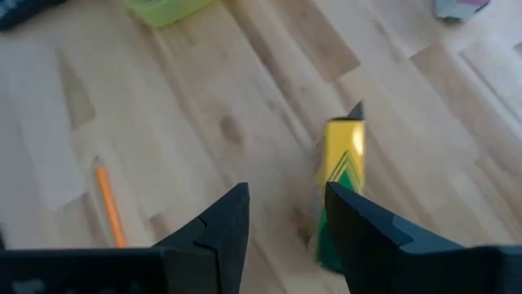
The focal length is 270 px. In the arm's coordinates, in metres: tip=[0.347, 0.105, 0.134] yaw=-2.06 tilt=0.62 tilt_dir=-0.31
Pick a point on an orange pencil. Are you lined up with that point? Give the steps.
Orange pencil: pixel (102, 175)
Going straight down, the gripper lands at: (297, 206)
Error right in the picture: about -0.195 m
Error up in the picture: about 0.031 m
Picture right, in the arm's axes = (cos(yaw), sin(yaw)) = (cos(-2.06), sin(-2.06)) = (-0.470, -0.883)
Picture up, in the arm's axes = (-sin(yaw), cos(yaw)) = (0.883, -0.470)
Move = error right * picture right + error up * picture up = -0.195 * (-0.470, -0.883) + 0.031 * (0.883, -0.470) = (0.119, 0.158) m
Target = tip + move = (0.347, 0.105) + (0.119, 0.158) = (0.466, 0.263) m
Length of the move = sqrt(0.119^2 + 0.158^2) = 0.198 m
Lined up (within 0.02 m)? 0.198 >= 0.02, so no
